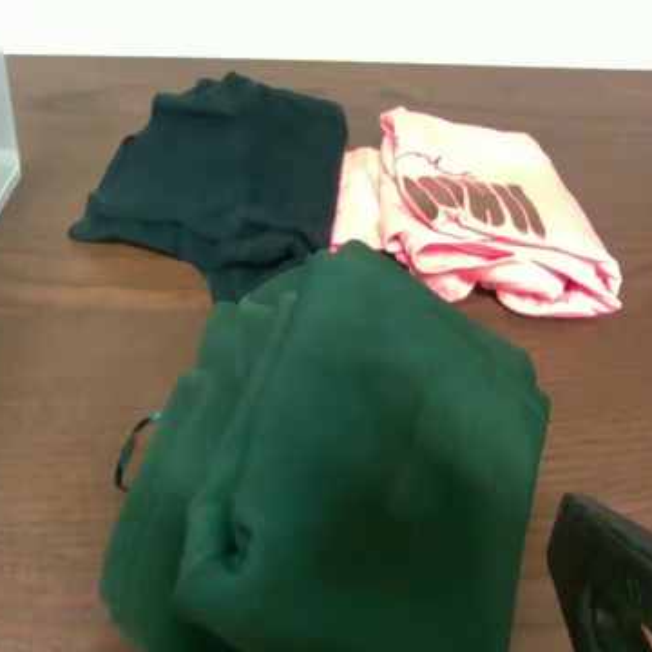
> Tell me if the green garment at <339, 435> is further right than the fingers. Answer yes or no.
Yes
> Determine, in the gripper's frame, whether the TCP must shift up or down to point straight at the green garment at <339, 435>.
Down
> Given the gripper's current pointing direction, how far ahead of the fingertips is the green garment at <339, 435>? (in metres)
~0.081 meters
